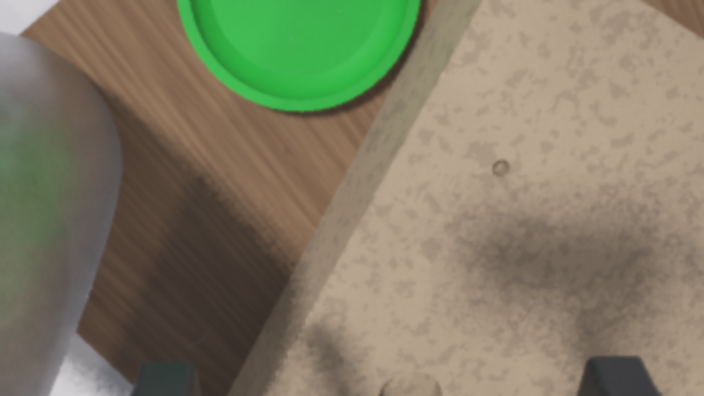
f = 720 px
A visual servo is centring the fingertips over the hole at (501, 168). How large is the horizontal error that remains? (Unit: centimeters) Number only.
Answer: 4.1
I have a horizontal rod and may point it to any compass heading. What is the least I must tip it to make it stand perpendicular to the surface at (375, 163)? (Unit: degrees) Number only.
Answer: 0
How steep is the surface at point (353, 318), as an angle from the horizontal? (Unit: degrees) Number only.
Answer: 0
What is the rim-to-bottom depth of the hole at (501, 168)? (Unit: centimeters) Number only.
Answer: 0.5
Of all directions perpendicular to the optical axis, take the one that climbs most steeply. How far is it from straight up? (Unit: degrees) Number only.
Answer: 69
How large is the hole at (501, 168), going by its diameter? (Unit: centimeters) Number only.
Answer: 0.4
